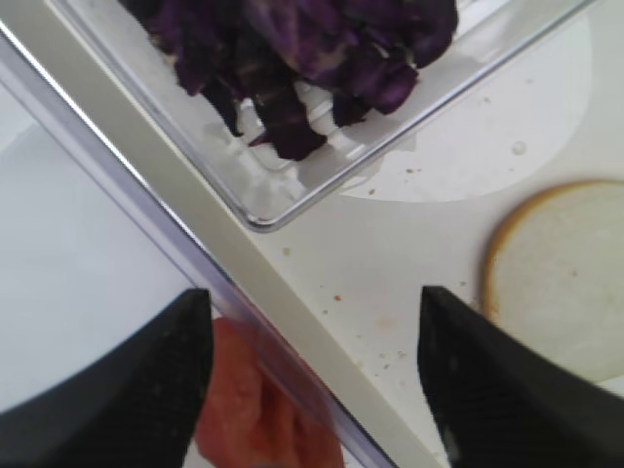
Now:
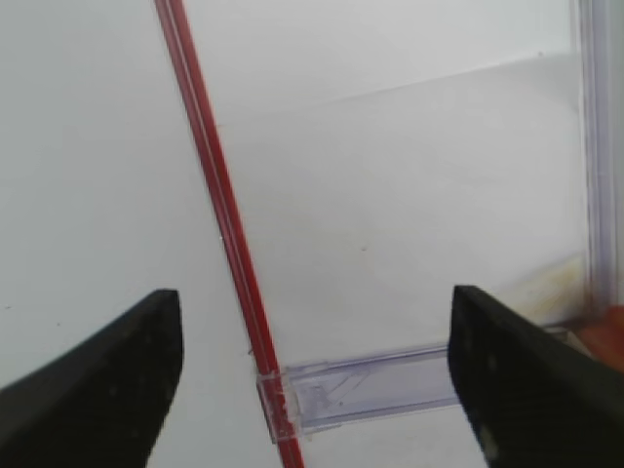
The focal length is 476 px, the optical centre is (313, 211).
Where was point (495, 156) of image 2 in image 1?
[50, 241]
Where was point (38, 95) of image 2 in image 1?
out of view
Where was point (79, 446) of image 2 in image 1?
on the gripper
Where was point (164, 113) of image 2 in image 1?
out of view
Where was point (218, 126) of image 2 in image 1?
out of view
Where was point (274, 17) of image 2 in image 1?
out of view
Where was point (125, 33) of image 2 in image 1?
out of view
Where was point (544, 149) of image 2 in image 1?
[86, 216]
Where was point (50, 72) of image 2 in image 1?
out of view
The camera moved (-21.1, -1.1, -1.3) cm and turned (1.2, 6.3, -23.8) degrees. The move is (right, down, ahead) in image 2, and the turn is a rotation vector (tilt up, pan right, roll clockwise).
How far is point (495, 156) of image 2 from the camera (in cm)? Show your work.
Same point in image 1: (50, 241)
Lens distortion: small
Corrected for the turn = (50, 241) rotated by (-1.2, -6.3, 23.8) degrees = (-12, 126)
Parallax in x = -12 - 495 = -507 px
Pixels from centre = -12 - 313 = -325 px
Depth = (focal length × move right - pixels from centre × move ahead) / parallax = (476 × (-21.1) - (-325) × (-1.3)) / (-507) = (-10043.6 - 422.5) / (-507) = -10466.1 / (-507) = 20.6 cm
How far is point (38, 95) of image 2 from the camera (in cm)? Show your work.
Same point in image 1: out of view, so can't triangulate
Depth by eye ≈ 20.3 cm
